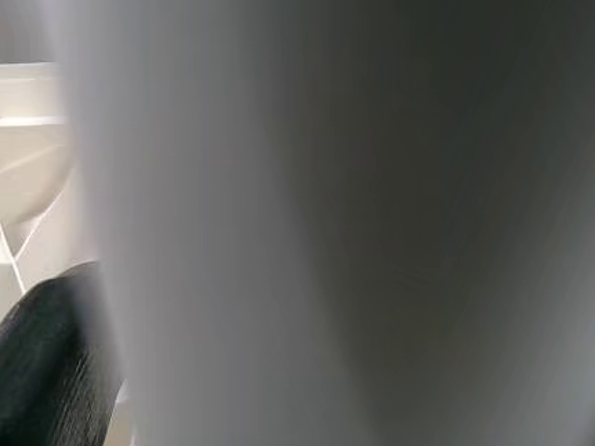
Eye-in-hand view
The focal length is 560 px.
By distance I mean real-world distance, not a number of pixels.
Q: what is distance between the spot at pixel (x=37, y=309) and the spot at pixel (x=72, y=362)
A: Around 1.1 centimeters.
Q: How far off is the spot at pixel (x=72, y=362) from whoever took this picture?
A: The spot at pixel (x=72, y=362) sits about 6.4 centimeters away.
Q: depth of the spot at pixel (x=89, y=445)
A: The camera is 6.7 centimeters from the spot at pixel (x=89, y=445).
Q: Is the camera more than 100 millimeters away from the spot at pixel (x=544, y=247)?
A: No.
